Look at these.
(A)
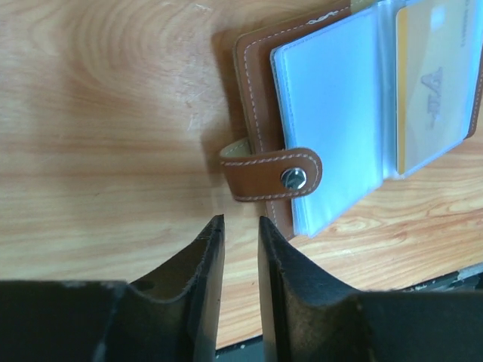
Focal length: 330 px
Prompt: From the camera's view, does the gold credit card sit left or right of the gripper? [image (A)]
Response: right

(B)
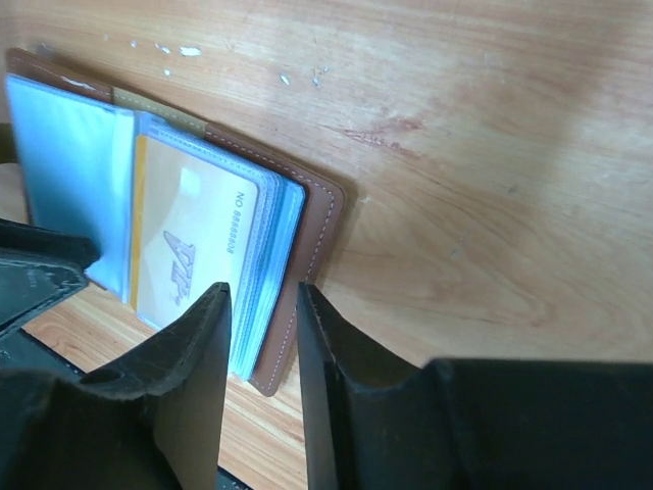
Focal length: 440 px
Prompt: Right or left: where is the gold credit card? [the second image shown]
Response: left

